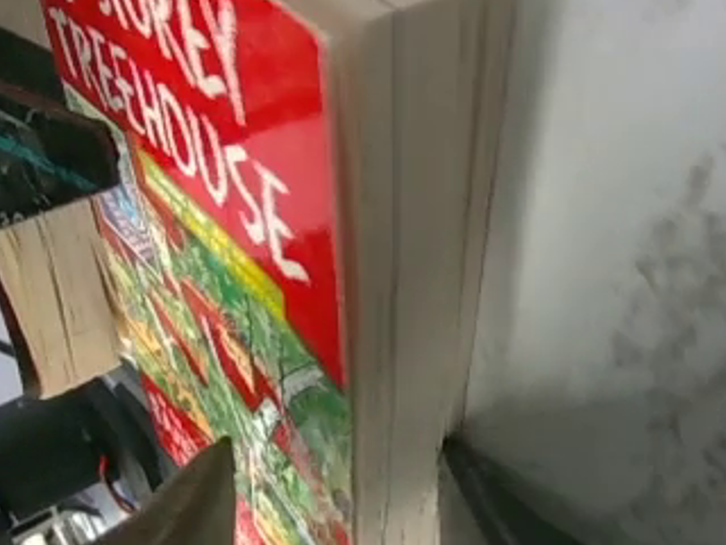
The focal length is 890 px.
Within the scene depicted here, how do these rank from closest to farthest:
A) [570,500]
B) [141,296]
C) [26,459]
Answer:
1. [570,500]
2. [141,296]
3. [26,459]

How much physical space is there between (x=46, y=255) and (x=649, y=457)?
0.670ft

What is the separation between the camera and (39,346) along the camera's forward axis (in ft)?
0.86

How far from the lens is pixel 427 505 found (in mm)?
150

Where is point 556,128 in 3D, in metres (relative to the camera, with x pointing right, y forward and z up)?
(0.021, 0.098, 0.015)

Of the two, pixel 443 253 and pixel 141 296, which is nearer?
pixel 443 253

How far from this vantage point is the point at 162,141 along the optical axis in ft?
0.48

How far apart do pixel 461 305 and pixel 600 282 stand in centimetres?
2.5

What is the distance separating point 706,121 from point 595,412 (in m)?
0.04

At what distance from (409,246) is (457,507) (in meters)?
0.04

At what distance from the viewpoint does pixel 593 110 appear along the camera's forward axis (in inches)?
3.62

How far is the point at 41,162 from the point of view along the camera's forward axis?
0.555 feet

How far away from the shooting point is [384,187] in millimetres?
100

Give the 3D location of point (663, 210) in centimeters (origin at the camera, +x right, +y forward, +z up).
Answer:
(3.0, 8.9, 0.6)

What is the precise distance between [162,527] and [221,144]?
0.05m

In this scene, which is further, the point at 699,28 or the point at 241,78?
the point at 241,78

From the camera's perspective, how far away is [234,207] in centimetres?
12.8

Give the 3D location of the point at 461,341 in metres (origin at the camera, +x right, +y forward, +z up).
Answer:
(0.014, 0.127, -0.010)

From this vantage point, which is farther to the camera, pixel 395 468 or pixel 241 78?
pixel 395 468

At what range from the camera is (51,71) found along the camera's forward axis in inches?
8.71

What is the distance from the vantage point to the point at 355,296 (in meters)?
0.11

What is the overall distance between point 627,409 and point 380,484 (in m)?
0.05

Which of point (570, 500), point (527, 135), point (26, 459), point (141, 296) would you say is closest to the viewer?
point (527, 135)
